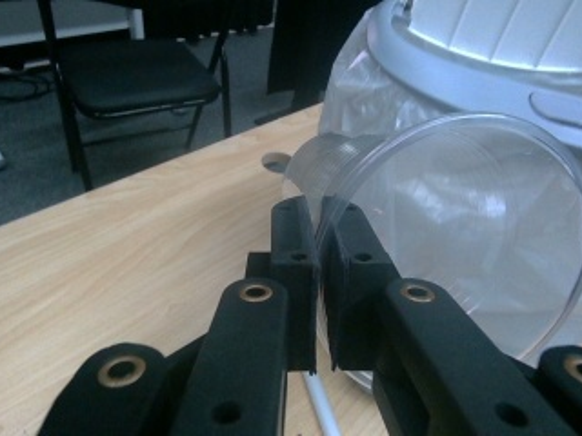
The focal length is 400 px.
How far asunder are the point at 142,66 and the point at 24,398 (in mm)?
985

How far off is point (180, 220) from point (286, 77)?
1.312 metres

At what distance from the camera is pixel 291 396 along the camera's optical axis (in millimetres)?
315

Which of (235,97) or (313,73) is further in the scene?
(235,97)

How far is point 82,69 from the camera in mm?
1010

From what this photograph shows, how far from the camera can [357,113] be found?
0.212m

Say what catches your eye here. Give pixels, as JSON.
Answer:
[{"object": "clear plastic cup", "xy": [473, 237]}]

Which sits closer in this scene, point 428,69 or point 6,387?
point 428,69

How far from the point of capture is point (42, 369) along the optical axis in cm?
29.7

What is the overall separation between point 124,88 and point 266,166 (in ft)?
2.076

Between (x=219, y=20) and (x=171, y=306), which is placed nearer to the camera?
(x=171, y=306)

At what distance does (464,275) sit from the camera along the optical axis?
0.644 ft

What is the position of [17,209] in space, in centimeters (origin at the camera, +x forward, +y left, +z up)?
(120.1, 86.0, 2.6)

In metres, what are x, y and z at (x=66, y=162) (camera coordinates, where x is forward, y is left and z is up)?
(1.395, 0.813, 0.201)

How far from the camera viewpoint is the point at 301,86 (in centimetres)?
155.6

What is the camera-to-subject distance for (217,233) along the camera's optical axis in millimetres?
431

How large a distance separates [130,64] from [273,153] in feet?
2.420

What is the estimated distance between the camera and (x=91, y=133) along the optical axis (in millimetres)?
1465
